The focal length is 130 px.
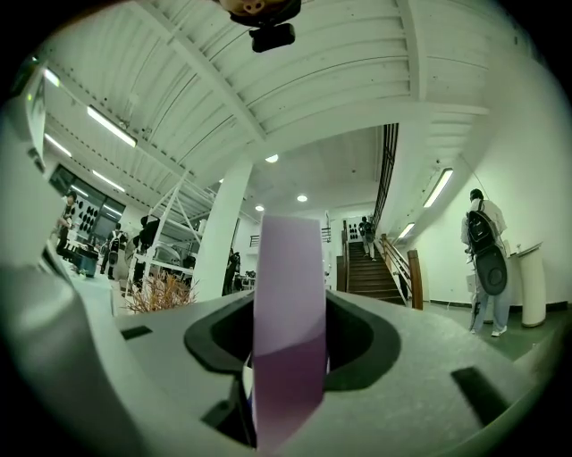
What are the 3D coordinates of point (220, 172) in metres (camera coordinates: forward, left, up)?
(2.092, 1.158, 0.909)

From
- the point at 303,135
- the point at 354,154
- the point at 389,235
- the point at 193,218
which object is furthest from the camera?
the point at 354,154

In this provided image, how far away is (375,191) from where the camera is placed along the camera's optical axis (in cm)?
625.5

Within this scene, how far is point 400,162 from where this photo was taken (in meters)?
1.859

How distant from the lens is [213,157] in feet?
7.011

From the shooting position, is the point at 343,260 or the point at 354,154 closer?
the point at 343,260

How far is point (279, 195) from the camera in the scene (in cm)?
781.1

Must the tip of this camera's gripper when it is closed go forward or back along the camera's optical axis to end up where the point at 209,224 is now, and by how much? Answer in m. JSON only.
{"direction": "forward", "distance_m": 1.263}

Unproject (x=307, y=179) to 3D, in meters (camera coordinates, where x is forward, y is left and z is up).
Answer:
(6.637, -1.027, 2.332)

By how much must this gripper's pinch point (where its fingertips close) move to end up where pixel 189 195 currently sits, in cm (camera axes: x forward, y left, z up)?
(133.2, 121.9, 43.2)

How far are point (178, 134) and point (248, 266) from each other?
6911 mm

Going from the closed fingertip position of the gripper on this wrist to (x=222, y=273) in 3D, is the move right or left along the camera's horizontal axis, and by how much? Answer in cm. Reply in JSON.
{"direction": "left", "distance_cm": 66.8}

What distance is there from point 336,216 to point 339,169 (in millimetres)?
3122

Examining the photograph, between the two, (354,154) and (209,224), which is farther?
(354,154)

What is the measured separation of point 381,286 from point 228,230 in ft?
11.439

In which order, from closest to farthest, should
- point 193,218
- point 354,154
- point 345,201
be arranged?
point 193,218
point 354,154
point 345,201

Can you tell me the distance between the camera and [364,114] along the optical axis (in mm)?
1137

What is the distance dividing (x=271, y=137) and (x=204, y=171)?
1.681m

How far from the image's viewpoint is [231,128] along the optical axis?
5.346 ft

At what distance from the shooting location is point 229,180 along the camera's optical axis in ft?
5.234

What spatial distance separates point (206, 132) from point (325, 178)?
5.887 m

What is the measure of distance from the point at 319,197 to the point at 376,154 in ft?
11.993

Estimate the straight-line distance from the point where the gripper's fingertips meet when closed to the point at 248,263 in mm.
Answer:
7956

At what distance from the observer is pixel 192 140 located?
176.3 cm

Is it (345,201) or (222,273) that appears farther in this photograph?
(345,201)

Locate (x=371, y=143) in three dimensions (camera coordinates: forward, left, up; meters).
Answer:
(4.523, -3.438, 3.391)

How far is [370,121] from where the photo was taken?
46.11 inches
